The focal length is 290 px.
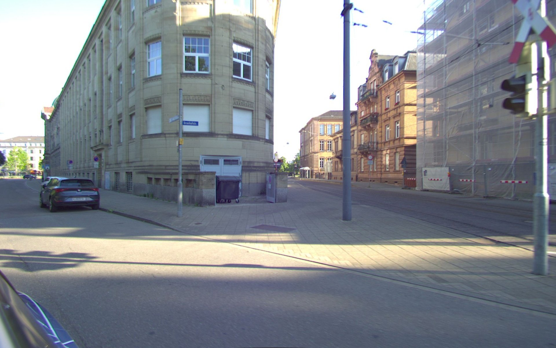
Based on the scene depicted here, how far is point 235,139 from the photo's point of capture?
18697mm

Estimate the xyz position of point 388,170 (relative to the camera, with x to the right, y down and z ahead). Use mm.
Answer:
(14228, -235, 35763)

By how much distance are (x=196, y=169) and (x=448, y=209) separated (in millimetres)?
13470

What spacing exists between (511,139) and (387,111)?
1803 cm

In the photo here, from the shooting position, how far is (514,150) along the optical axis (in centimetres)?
1638

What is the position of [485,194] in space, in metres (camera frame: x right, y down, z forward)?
(13.65, 1.34, 18.63)

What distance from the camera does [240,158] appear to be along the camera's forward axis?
62.2 feet

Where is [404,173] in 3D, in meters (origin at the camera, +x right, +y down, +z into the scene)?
(12.66, 0.03, 28.01)

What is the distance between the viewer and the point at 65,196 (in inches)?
461

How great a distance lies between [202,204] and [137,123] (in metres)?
10.6

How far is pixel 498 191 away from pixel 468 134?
13.7 feet

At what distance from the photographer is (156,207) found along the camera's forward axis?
13.7 metres

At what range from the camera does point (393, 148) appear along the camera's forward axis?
110 ft

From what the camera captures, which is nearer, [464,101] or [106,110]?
[464,101]

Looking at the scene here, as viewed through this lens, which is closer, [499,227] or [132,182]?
[499,227]

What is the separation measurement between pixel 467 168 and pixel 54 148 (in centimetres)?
8328

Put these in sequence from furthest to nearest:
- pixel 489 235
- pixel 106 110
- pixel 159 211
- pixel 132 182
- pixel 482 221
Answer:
pixel 106 110
pixel 132 182
pixel 159 211
pixel 482 221
pixel 489 235

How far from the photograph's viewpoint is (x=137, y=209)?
12.9 metres

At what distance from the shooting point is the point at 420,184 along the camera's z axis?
25539 mm

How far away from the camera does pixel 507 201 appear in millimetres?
15480

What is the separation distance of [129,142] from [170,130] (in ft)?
17.7

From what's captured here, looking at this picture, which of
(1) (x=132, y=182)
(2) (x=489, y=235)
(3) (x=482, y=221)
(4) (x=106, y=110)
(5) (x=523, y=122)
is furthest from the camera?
(4) (x=106, y=110)

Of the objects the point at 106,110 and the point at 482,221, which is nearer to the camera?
the point at 482,221
